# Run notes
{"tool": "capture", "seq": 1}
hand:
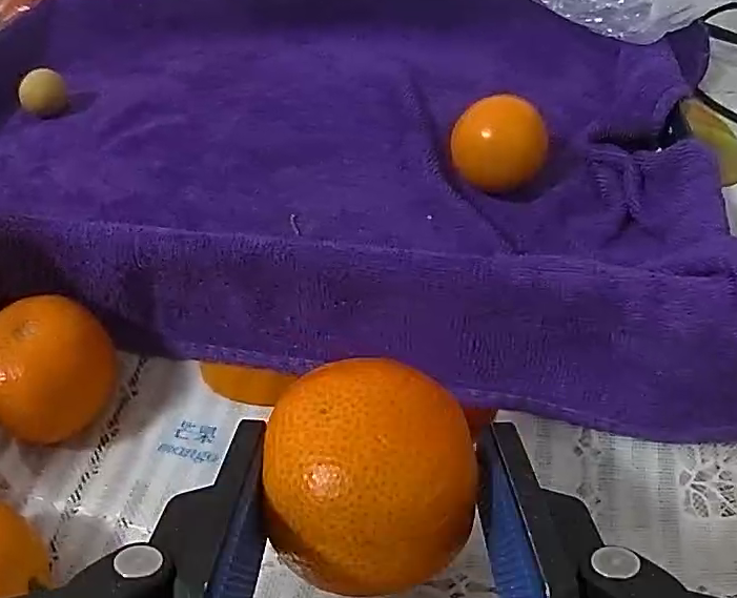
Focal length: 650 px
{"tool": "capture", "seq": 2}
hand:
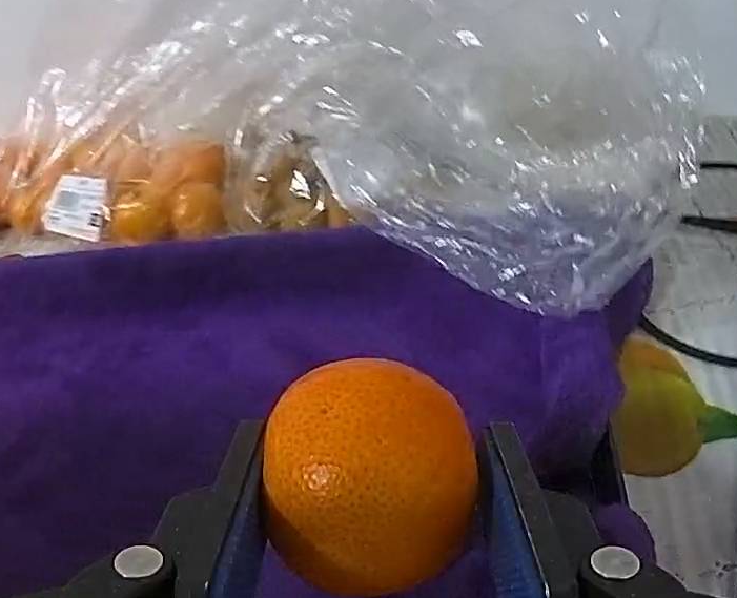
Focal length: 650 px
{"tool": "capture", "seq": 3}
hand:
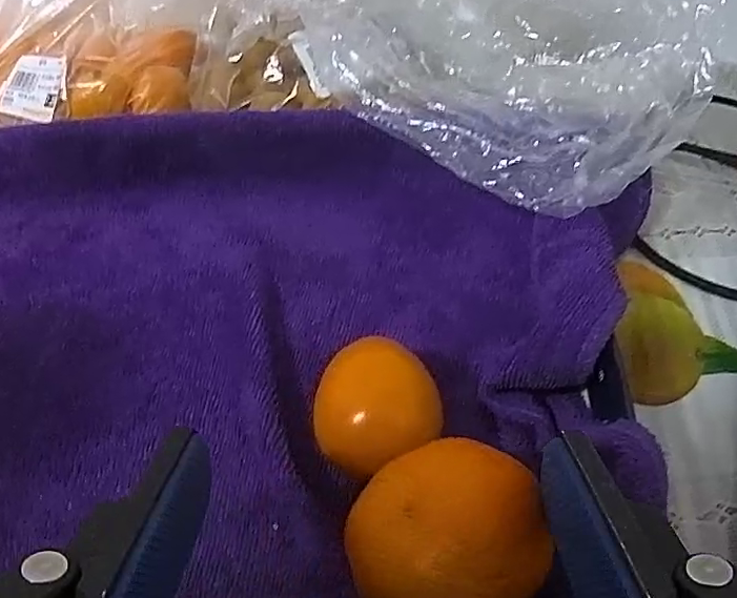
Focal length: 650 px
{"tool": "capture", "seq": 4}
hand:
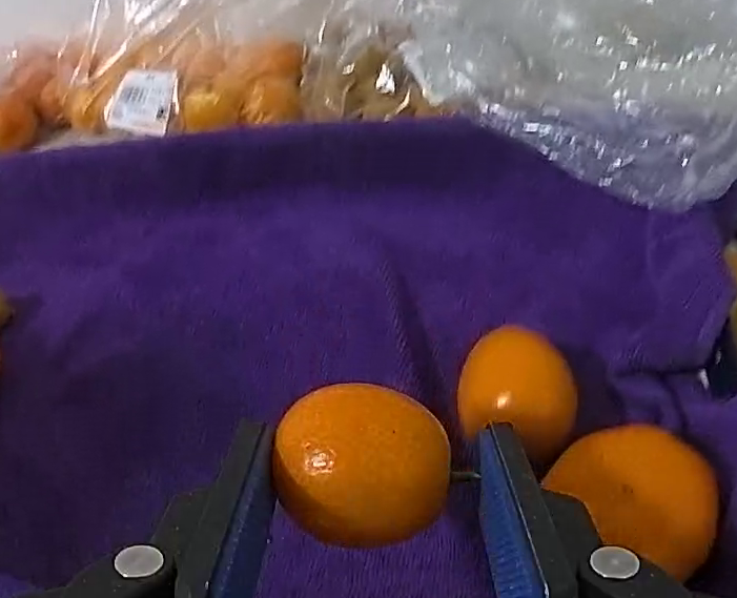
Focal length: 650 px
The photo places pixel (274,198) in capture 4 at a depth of 27 centimetres.
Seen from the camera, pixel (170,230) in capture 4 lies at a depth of 28 centimetres.
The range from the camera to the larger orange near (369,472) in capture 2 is 10 centimetres.
